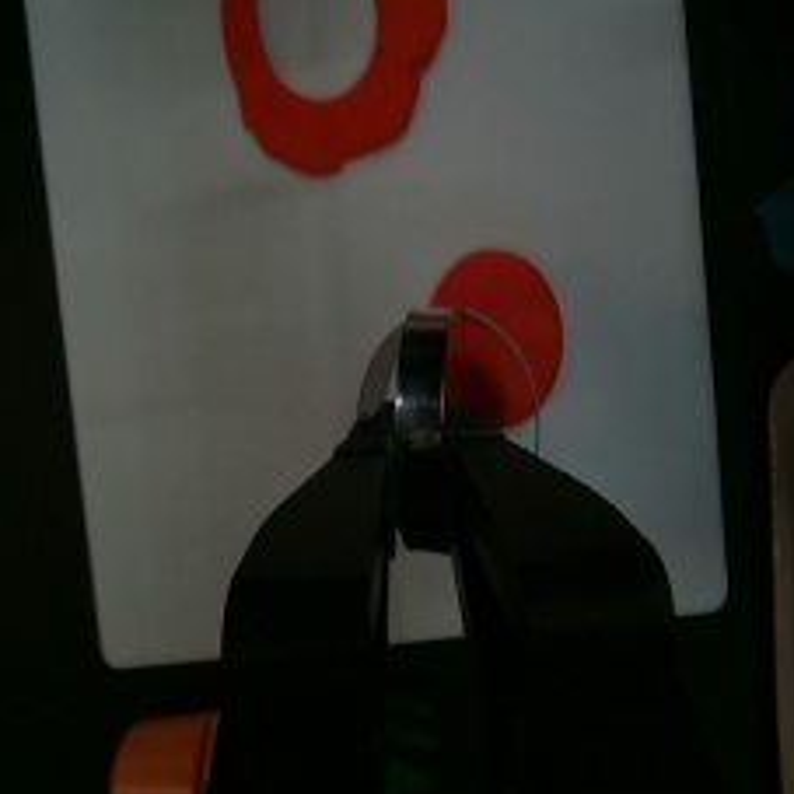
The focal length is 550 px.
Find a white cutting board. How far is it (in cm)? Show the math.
Pixel: (225, 309)
Opposite edges: (61, 291), (698, 233)
Apparent span = √((698 - 61)² + (291 - 233)²) = 640 px
Physical span ≈ 26.8 cm
Distance from the camera = focal length × physical span / apparent span = 550 × 26.8 / 640 = 23.0 cm
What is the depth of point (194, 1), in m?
0.230
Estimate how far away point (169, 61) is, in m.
0.232
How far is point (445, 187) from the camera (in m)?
0.220
